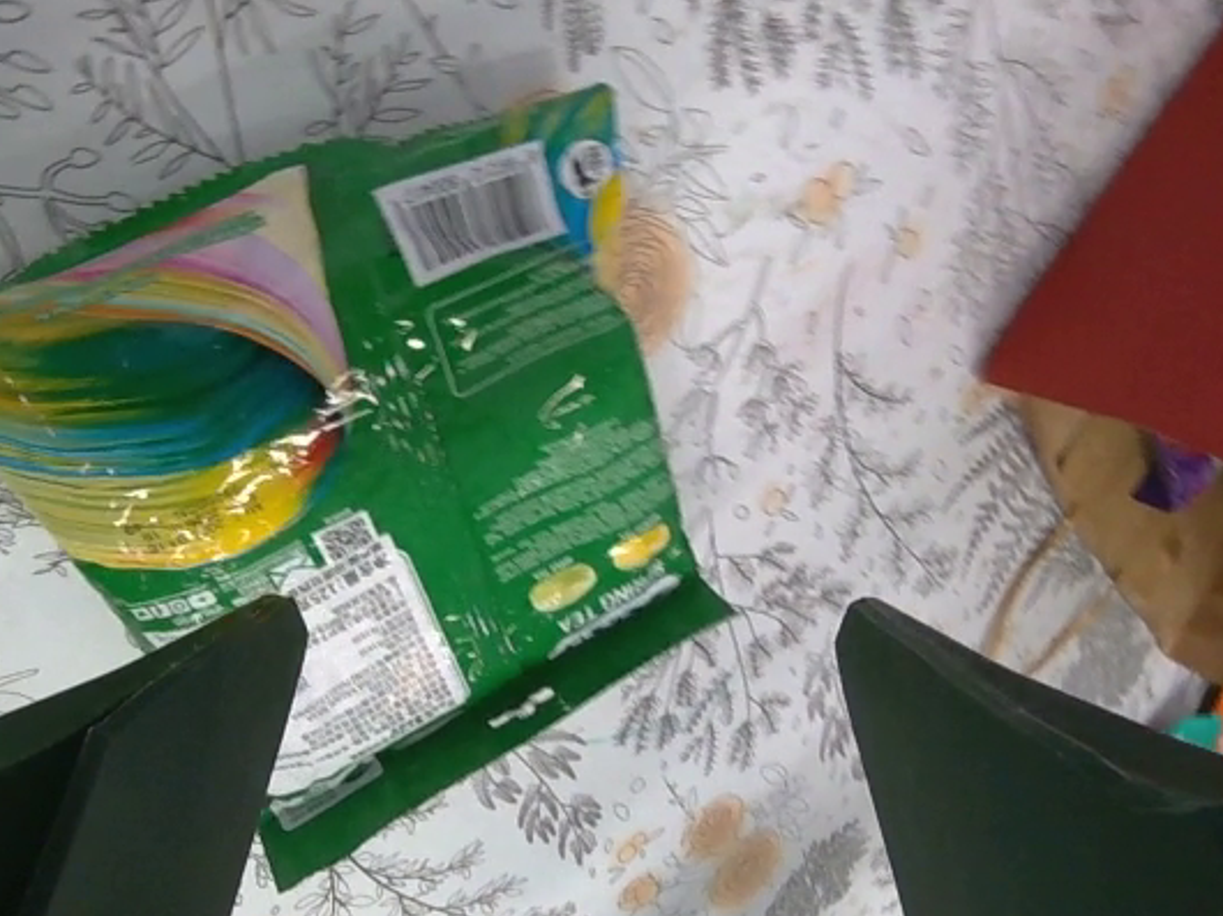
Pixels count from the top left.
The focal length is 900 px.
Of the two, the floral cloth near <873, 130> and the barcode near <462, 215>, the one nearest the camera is the barcode.
